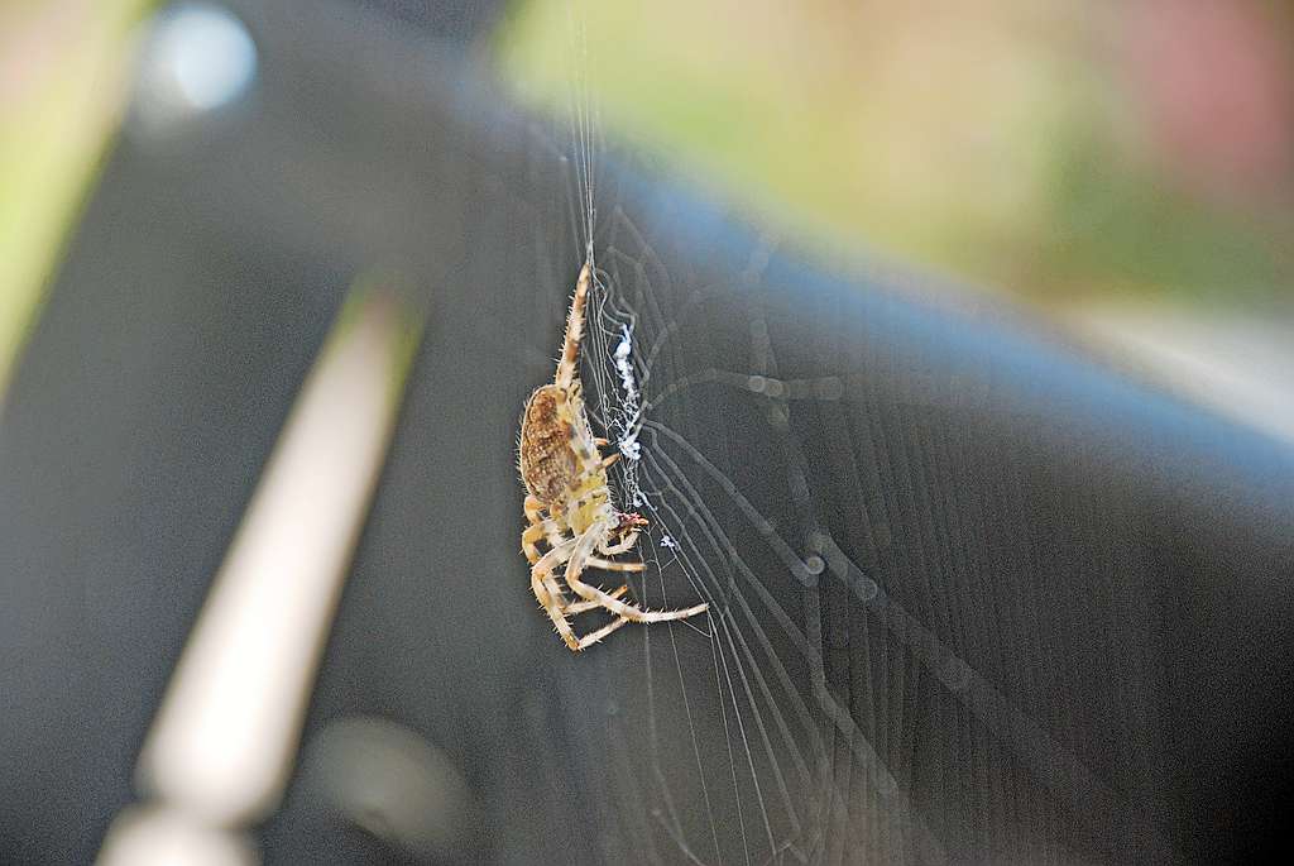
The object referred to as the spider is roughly 2.4 cm long.
